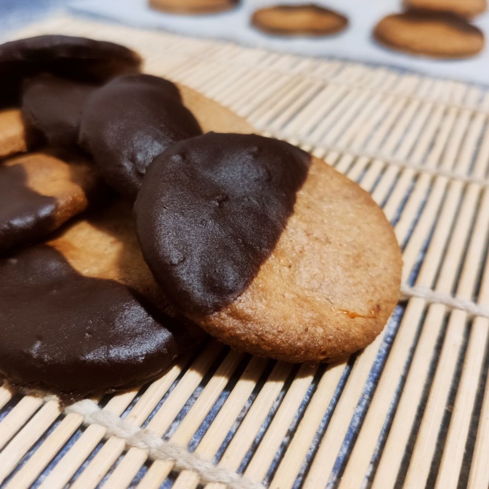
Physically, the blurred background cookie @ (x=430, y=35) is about 52 millimetres in length.
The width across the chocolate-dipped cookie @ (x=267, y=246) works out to 66 millimetres.
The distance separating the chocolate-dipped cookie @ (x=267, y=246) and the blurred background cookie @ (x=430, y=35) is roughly 219 millimetres.
